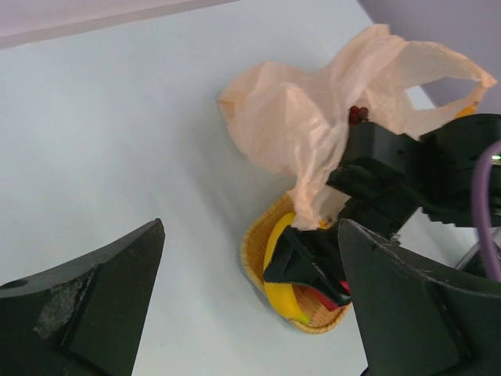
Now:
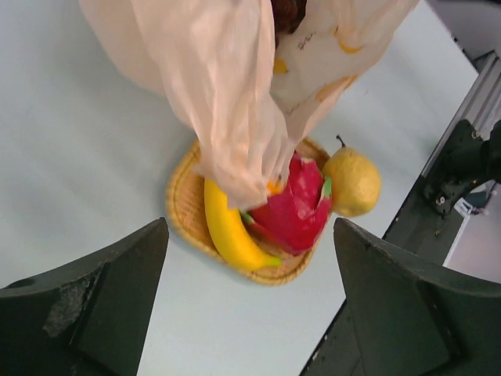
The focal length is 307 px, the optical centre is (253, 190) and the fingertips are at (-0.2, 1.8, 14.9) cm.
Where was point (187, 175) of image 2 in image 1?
[260, 229]
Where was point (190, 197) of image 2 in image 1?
[259, 246]
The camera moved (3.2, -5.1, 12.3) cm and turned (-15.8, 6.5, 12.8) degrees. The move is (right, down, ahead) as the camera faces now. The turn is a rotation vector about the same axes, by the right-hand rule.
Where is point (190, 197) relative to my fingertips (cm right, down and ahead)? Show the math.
Same point in image 1: (259, 246)
Lens distortion: small
Without the rotation = (259, 246) rotated by (15.8, -6.5, -12.8) degrees = (227, 162)
Parallax in x = 227 - 190 = 37 px
Pixels from centre = 227 - 253 = -26 px
Depth = (focal length × move right - pixels from centre × move ahead) / parallax = (307 × 3.2 - (-26) × 12.3) / 37 = (982.4 - (-319.8)) / 37 = 1302.2 / 37 = 35.2 cm
Right of the camera = (x - centre x) × depth / focal length = (190 - 253) × 35.2 / 307 = -7.2 cm
Down from the camera = (y - centre y) × depth / focal length = (197 - 190) × 35.2 / 307 = 0.8 cm
From the fingertips = (right, down, depth) - fingertips = (-7.2, 0.8, 35.2) - (-0.2, 1.8, 14.9) = (-7.0, -1.0, 20.3) cm
Is that point where the fingertips would close? no
